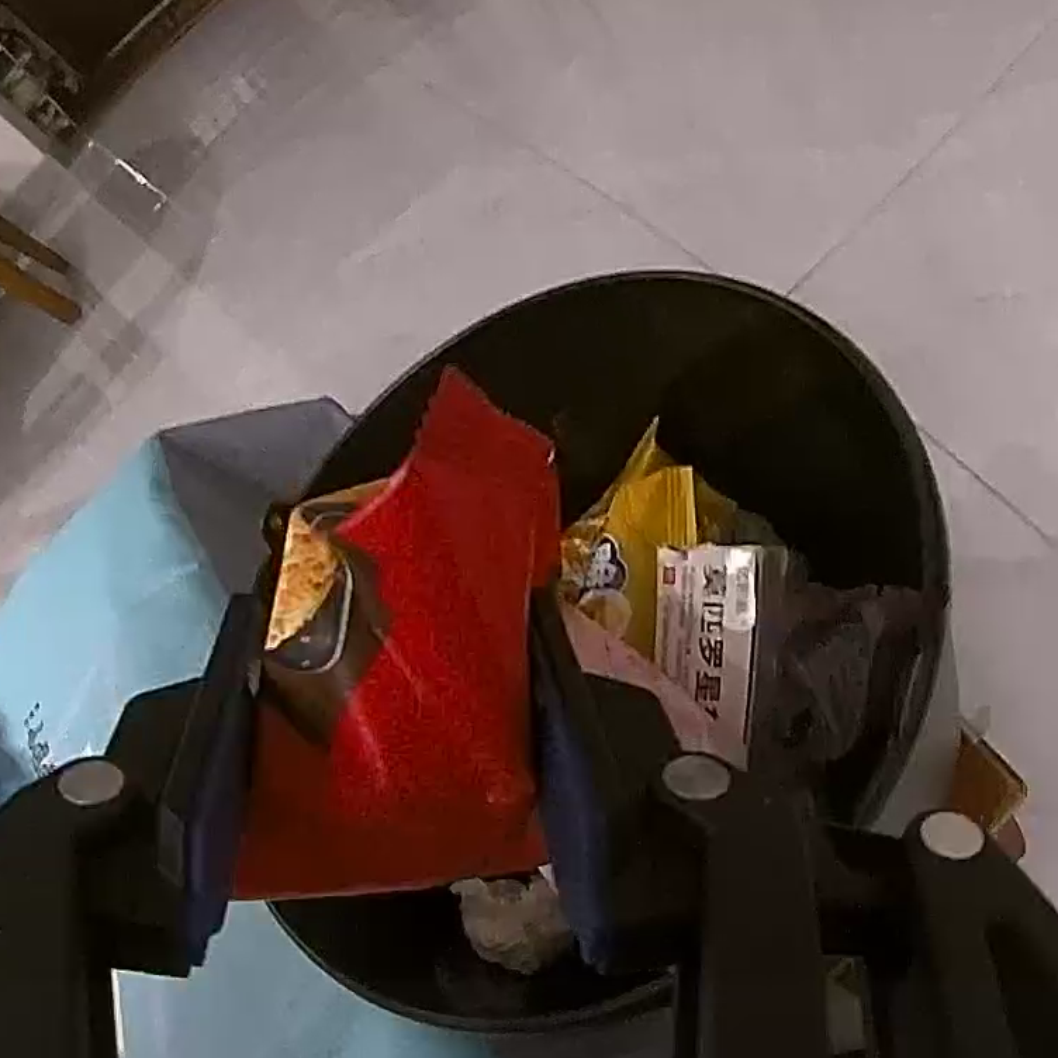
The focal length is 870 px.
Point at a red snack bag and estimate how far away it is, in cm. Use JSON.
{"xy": [393, 725], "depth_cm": 9.9}
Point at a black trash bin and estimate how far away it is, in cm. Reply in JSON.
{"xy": [760, 394], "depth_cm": 26.1}
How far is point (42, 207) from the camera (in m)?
2.743
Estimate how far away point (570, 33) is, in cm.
119.3
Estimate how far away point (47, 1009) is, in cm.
4.9
